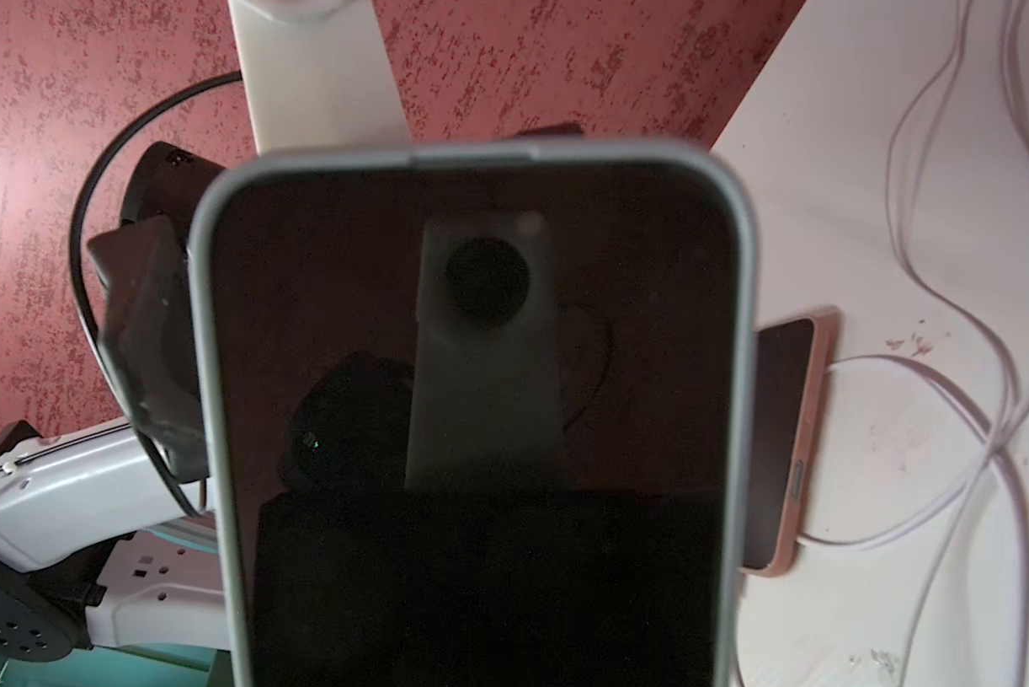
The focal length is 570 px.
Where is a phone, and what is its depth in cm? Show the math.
Pixel: (798, 342)
Opposite edges: (751, 571), (799, 317)
Size in pixels = √((799 − 751)² + (571 − 317)²) = 258 px
Physical size ≈ 14.7 cm
Depth = focal length × physical size ÷ size in pixels = 570 × 14.7 ÷ 258 = 32.5 cm
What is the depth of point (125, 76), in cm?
51.7
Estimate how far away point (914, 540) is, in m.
0.263
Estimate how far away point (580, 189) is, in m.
0.070
